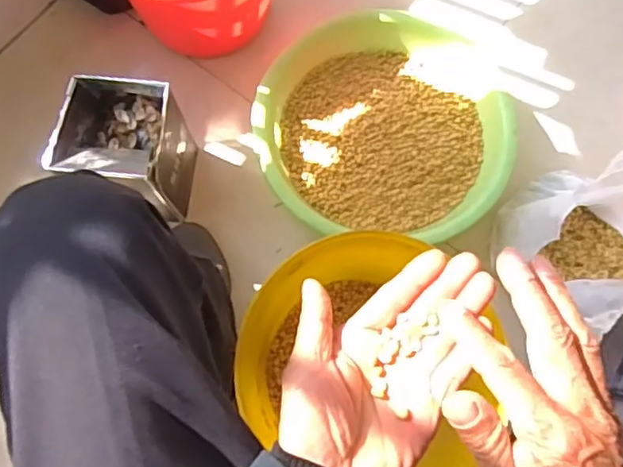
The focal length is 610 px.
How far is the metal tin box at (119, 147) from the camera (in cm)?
80.9
